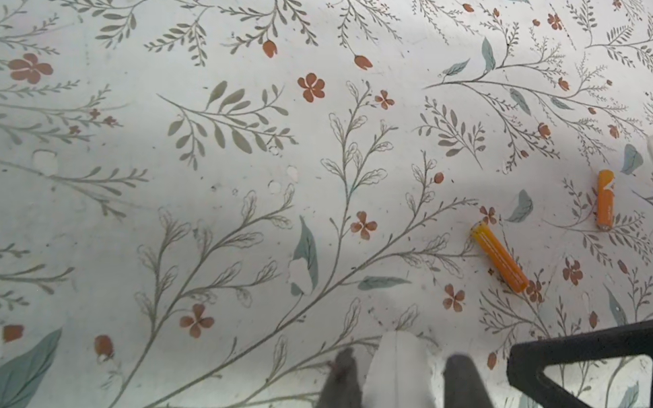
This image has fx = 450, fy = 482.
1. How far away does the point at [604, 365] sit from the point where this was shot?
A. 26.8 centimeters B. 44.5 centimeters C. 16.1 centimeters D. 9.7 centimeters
A
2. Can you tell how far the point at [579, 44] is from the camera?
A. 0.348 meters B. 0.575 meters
A
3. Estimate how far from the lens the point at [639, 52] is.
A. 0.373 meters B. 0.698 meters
A
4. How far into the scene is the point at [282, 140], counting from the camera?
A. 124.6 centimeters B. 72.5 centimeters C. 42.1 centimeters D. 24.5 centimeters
D
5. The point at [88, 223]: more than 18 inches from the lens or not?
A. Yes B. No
B
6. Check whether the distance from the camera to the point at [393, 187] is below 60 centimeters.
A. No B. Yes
B
